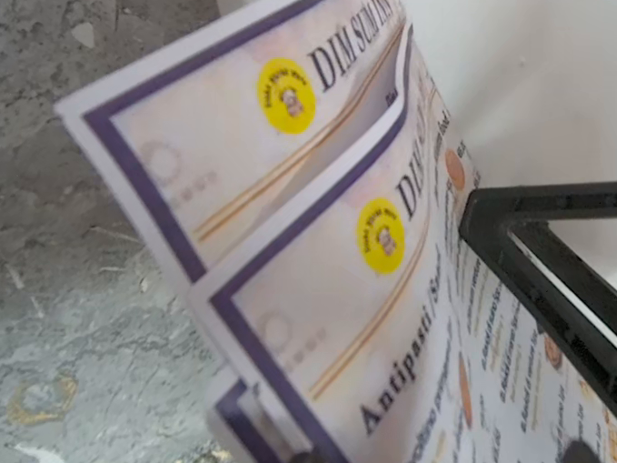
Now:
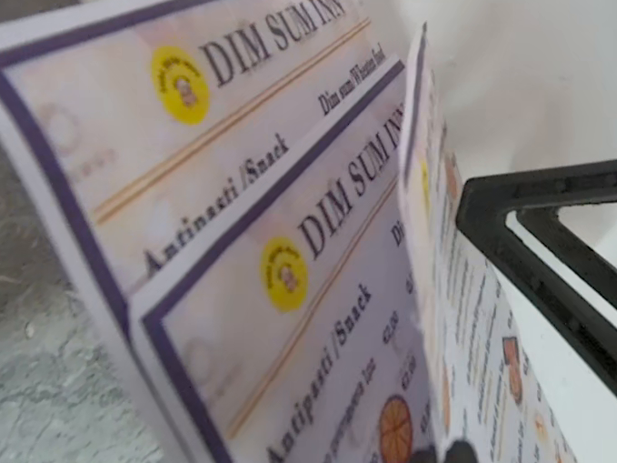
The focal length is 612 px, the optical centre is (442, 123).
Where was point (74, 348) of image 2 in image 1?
[179, 306]
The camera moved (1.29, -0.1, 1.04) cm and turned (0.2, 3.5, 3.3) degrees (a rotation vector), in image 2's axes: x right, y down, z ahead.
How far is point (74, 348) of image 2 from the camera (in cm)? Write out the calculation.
Match in image 1: (179, 306)
Lens distortion: small, but non-square pixels can throw off triangulation
Estimated depth ≈ 15.3 cm
